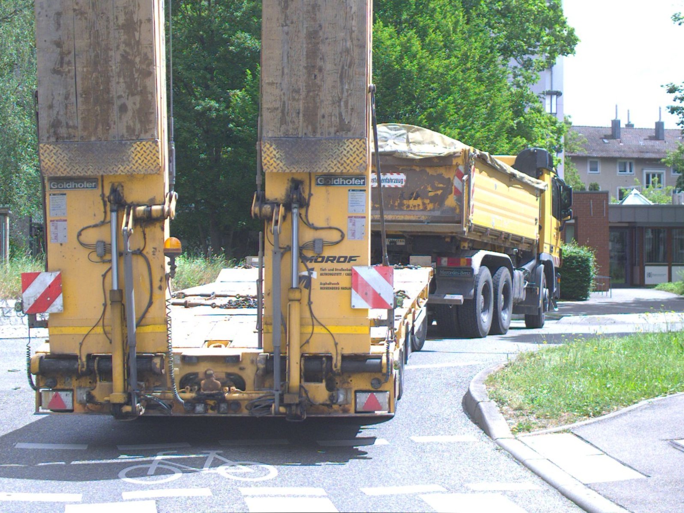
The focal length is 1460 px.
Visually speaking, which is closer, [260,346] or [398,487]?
[398,487]

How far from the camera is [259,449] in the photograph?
34.3ft

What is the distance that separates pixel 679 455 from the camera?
9.88 meters

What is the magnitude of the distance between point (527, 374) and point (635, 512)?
253 inches

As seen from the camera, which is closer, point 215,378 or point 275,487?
point 275,487

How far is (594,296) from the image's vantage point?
159 ft

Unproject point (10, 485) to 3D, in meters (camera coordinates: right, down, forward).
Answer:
(-2.07, 1.42, 9.12)

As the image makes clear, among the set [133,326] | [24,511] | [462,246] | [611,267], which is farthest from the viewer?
[611,267]

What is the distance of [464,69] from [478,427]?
2879 centimetres

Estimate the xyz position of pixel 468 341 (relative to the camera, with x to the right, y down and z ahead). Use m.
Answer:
(1.78, 1.19, 20.67)

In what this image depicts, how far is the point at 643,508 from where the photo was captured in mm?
8147

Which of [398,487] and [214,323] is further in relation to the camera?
[214,323]

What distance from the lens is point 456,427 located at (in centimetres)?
1166

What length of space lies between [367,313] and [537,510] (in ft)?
6.47

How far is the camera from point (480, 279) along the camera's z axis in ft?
68.9

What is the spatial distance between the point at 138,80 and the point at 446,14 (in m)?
31.4

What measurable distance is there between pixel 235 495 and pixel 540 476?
2.06 meters

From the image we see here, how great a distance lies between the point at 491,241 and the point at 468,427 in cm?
1027

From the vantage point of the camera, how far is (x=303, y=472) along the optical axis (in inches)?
376

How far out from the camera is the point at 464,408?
41.8 feet

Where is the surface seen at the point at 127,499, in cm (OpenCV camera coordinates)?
(-125, 142, 856)

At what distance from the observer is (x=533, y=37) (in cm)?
4510

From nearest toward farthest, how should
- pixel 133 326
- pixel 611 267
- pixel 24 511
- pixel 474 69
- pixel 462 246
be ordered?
pixel 24 511 → pixel 133 326 → pixel 462 246 → pixel 474 69 → pixel 611 267
